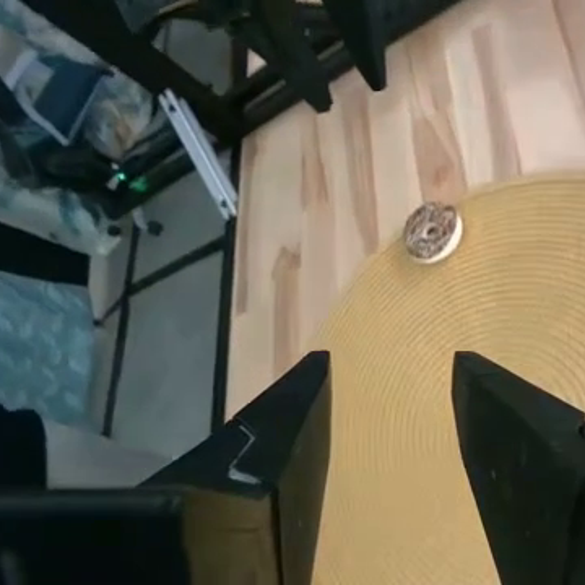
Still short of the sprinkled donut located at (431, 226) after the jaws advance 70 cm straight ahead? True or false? False
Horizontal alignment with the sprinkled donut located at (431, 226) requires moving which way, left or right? Confirmed: right.
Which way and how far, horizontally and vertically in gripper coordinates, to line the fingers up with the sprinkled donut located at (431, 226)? It's 5.0 cm to the right and 4.2 cm down in the gripper's frame.
